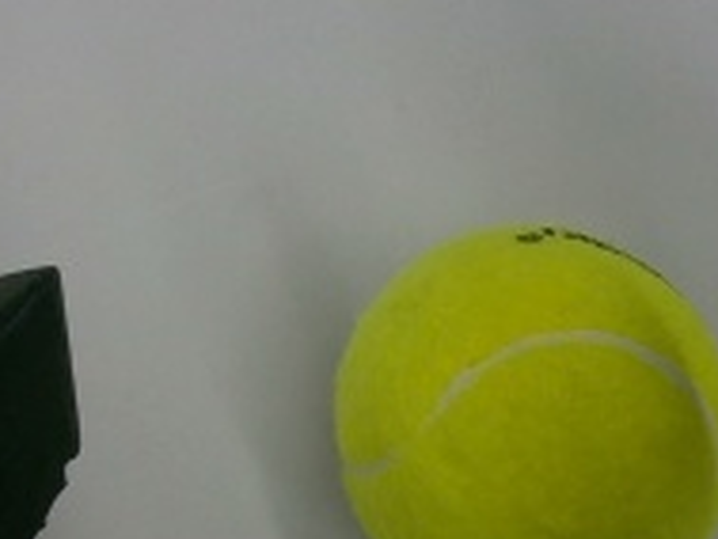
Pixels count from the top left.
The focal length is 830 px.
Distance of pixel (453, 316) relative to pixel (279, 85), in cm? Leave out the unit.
8.3
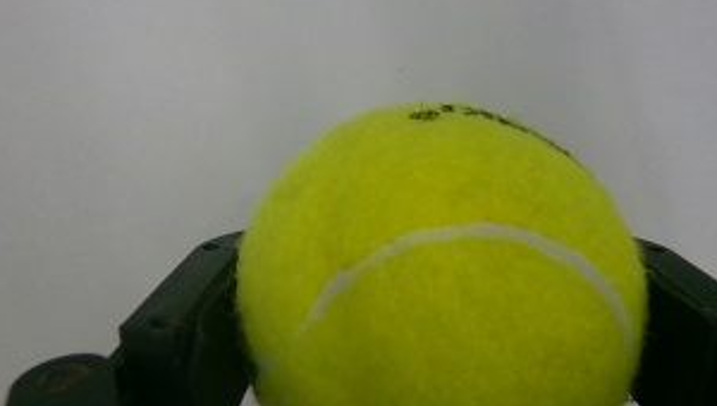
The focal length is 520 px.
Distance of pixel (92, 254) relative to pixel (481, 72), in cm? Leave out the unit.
13.6
